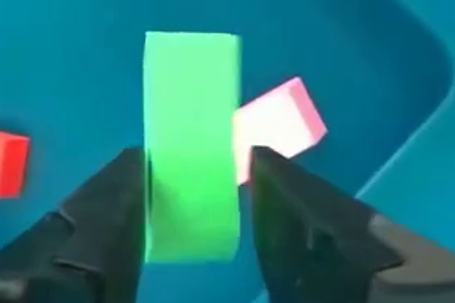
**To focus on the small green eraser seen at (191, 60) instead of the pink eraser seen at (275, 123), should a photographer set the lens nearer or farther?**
Nearer

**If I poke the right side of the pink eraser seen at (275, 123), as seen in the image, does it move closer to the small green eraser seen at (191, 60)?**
Yes

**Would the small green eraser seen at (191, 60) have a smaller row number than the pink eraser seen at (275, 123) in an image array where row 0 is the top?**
Yes

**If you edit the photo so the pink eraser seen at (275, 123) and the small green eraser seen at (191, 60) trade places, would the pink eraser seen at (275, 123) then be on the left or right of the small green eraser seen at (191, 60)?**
Left

